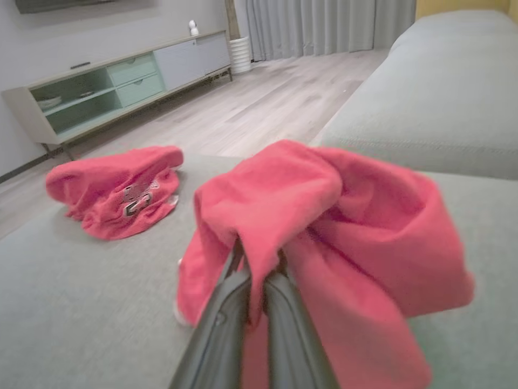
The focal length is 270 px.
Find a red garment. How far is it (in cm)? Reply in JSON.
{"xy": [115, 189], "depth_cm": 33.4}
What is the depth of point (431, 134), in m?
0.479
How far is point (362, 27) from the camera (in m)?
3.017
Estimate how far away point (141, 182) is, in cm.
34.5
